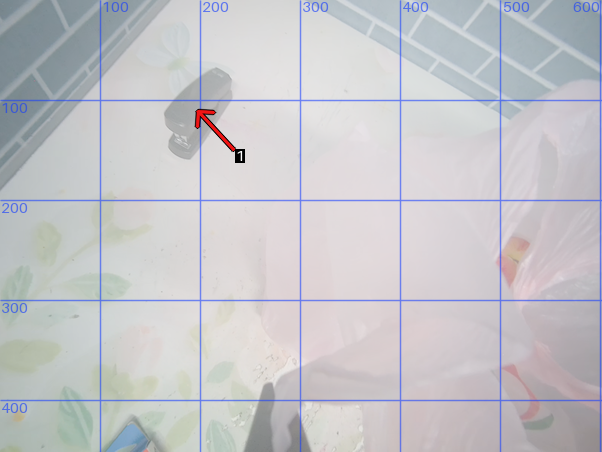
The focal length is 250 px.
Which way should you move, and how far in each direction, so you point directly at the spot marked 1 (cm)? 7.6 centimeters left, 8.7 centimeters up.
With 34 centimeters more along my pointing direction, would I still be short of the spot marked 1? No.
